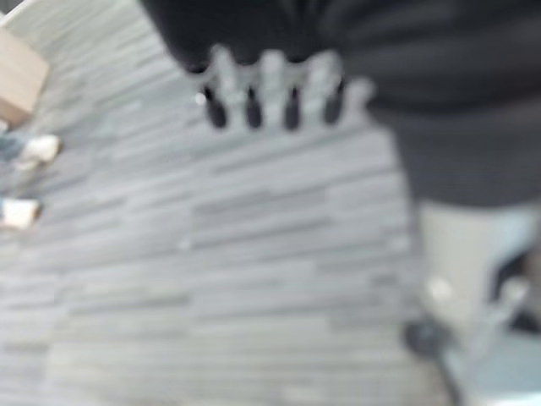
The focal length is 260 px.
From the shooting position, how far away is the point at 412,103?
0.347 ft

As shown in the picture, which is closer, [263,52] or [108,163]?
[263,52]

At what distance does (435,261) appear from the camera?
0.549 ft

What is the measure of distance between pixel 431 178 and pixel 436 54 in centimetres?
5.5

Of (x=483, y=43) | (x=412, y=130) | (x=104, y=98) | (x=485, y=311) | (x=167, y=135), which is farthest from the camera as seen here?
(x=104, y=98)

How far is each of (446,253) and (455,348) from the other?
0.471 ft

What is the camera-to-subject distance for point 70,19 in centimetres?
158.4

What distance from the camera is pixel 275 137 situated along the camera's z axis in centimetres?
68.3

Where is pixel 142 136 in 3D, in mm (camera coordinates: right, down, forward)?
(-451, -276, 892)

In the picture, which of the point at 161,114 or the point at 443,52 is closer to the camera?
the point at 443,52

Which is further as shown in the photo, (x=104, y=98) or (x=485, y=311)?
(x=104, y=98)

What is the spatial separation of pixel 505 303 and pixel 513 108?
0.495 feet

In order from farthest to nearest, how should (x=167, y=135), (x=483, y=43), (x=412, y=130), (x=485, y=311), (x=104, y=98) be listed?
1. (x=104, y=98)
2. (x=167, y=135)
3. (x=485, y=311)
4. (x=412, y=130)
5. (x=483, y=43)

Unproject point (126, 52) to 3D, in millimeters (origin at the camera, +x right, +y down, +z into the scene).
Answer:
(-644, -716, 1136)

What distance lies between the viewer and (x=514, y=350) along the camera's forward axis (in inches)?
8.11

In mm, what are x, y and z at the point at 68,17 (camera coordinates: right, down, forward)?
(-1293, -1250, 1617)

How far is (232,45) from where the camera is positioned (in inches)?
3.63

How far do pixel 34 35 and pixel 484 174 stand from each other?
2.65 meters

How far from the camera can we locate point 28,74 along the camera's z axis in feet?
4.20

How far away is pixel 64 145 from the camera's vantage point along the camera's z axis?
3.380ft

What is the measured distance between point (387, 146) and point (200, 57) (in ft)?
1.76

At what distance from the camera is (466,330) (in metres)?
0.21

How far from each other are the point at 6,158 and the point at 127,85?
1.740 ft
